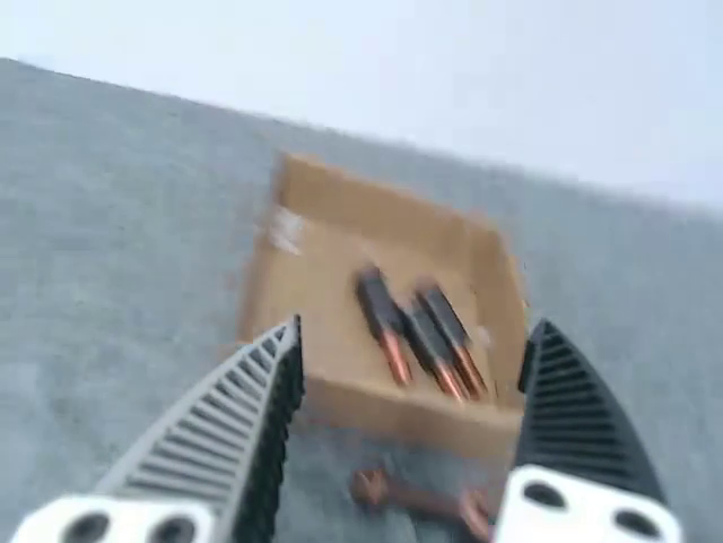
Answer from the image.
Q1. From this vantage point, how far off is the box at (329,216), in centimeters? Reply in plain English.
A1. The camera is 35.5 centimeters from the box at (329,216).

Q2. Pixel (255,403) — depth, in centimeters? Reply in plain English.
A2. 10.0 centimeters, roughly.

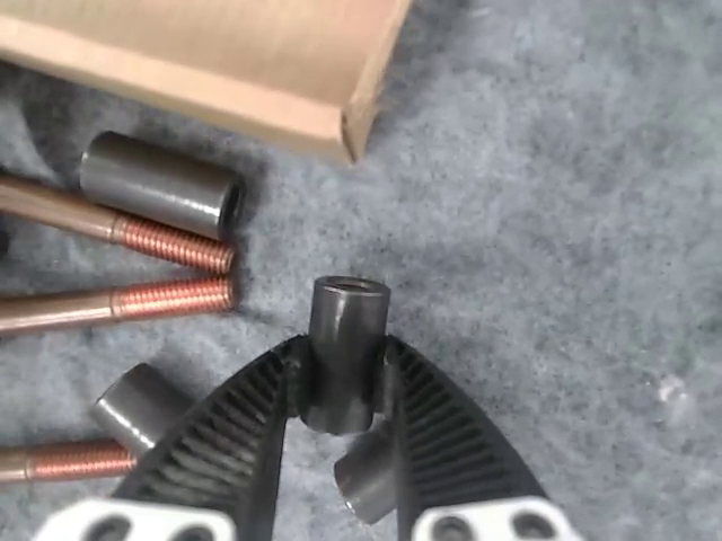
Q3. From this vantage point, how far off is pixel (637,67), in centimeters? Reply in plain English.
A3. The camera is 13.3 centimeters from pixel (637,67).

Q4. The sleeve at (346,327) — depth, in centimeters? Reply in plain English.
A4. 11.5 centimeters, roughly.

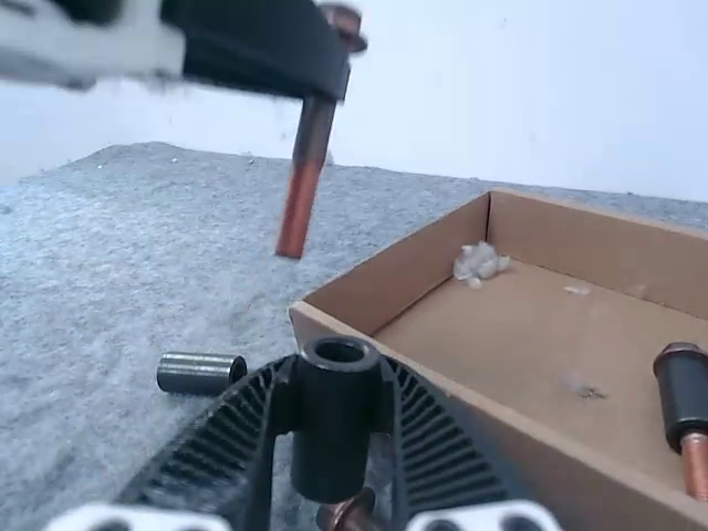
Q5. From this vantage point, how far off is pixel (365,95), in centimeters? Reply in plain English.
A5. The camera is 42.8 centimeters from pixel (365,95).

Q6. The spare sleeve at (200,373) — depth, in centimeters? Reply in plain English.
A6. 19.9 centimeters, roughly.

